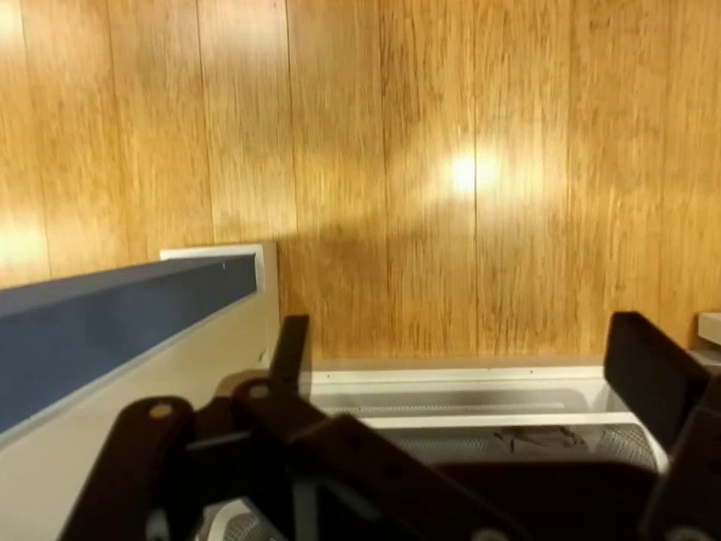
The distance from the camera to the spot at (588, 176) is 820 millimetres.
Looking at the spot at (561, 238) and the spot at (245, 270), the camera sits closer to the spot at (245, 270).
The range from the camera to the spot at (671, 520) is 72 millimetres.
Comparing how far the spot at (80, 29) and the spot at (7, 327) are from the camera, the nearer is the spot at (7, 327).
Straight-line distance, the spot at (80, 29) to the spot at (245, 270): 496 millimetres.
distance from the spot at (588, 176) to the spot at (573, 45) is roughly 189 millimetres
